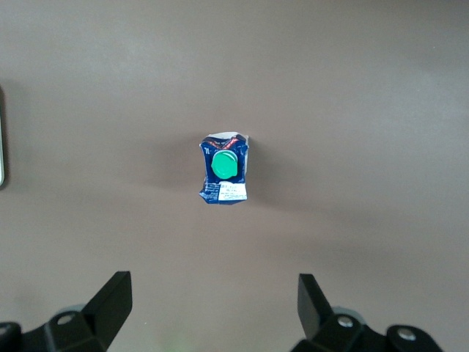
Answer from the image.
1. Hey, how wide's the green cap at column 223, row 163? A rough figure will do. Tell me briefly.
The green cap at column 223, row 163 is roughly 3 centimeters across.
